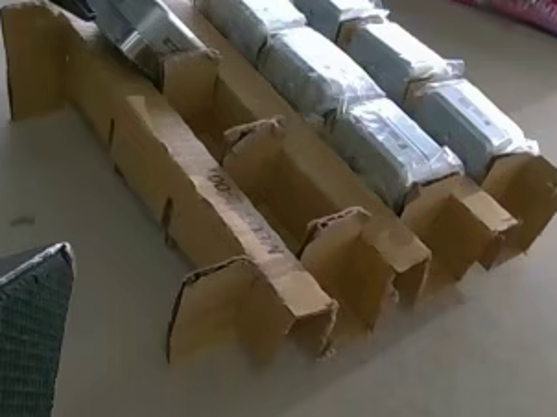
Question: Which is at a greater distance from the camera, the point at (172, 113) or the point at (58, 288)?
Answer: The point at (172, 113).

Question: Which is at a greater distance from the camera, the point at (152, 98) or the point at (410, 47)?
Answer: The point at (410, 47).

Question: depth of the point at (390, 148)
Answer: 26.5 centimetres.

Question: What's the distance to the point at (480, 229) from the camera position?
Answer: 26.9 centimetres.

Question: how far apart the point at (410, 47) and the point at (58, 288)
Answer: 25.1 centimetres.

